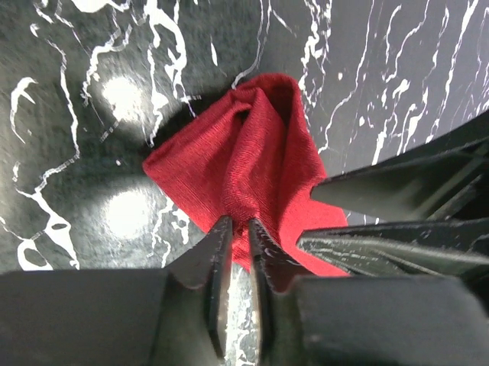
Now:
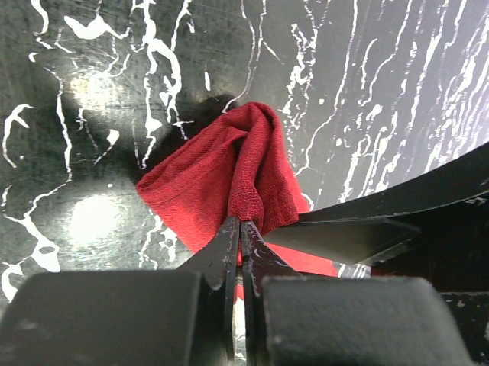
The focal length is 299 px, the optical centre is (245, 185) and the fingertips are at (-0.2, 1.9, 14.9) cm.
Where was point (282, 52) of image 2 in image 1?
[294, 23]
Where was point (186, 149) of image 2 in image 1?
[194, 125]
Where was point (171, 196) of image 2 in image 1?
[176, 172]
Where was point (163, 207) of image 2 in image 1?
[169, 184]
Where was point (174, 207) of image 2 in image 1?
[181, 183]
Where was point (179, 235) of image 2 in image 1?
[190, 216]
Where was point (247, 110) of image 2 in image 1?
[259, 83]
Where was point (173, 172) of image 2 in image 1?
[179, 149]
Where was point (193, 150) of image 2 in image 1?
[201, 126]
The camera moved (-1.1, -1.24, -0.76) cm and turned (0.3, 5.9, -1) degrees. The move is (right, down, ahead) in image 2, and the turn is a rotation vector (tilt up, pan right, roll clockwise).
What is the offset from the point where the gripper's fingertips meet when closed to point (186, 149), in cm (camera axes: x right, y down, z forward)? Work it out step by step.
In image 1: (194, 125)
Lens distortion: small
Without the rotation = (194, 125) rotated by (-0.3, -5.9, 1) degrees = (163, 124)
Disparity in y = 124 - 149 = -25 px
Pixels from centre = 124 - 185 = -61 px
Depth = (focal length * move down - pixels from centre * move ahead) / disparity = (299 * (-1.24) - (-61) * (-0.76)) / (-25) = (-370.76 - 46.36) / (-25) = -417.12 / (-25) = 16.7 cm
Right of the camera = (x - centre x) * depth / focal length = (186 - 245) * 16.7 / 299 = -3.3 cm
Down from the camera = (y - centre y) * depth / focal length = (149 - 185) * 16.7 / 299 = -2.0 cm
Offset = (right, down, depth) - fingertips = (-3.3, -2.0, 16.7) - (-0.2, 1.9, 14.9) = (-3.1, -3.9, 1.8) cm
Between the fingers? no
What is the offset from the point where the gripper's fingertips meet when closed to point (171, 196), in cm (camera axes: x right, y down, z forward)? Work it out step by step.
In image 1: (176, 172)
Lens distortion: small
Without the rotation = (176, 172) rotated by (-0.3, -5.9, 1) degrees = (143, 172)
Disparity in x = 143 - 171 = -28 px
Pixels from centre = 143 - 245 = -102 px
Depth = (focal length * move right - pixels from centre * move ahead) / disparity = (299 * (-1.1) - (-102) * (-0.76)) / (-28) = (-328.9 - 77.52) / (-28) = -406.42 / (-28) = 14.5 cm
Right of the camera = (x - centre x) * depth / focal length = (171 - 245) * 14.5 / 299 = -3.6 cm
Down from the camera = (y - centre y) * depth / focal length = (196 - 185) * 14.5 / 299 = 0.5 cm
Offset = (right, down, depth) - fingertips = (-3.6, 0.5, 14.5) - (-0.2, 1.9, 14.9) = (-3.4, -1.4, -0.4) cm
Between the fingers? maybe
